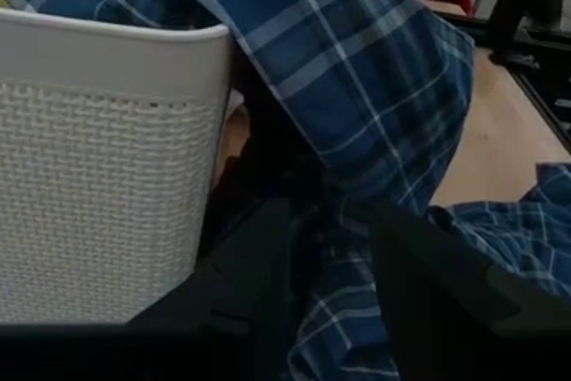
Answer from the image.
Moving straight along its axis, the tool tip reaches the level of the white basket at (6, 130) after 43 millimetres.
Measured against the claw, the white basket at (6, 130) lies left.
